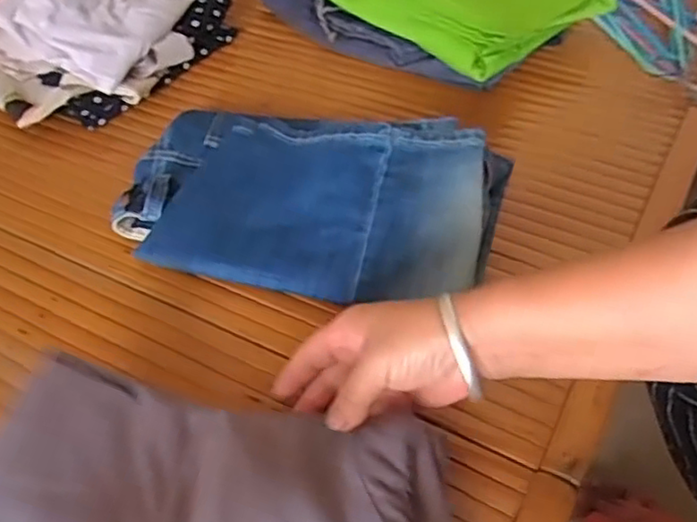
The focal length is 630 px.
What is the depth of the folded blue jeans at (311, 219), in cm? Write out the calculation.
Endpoints: (114, 204), (498, 216)
Real size ≈ 32.4 cm
Apparent size = √((498 - 114)² + (216 - 204)²) = 384 px
Distance = focal length × real size / apparent size = 630 × 32.4 / 384 = 53.2 cm
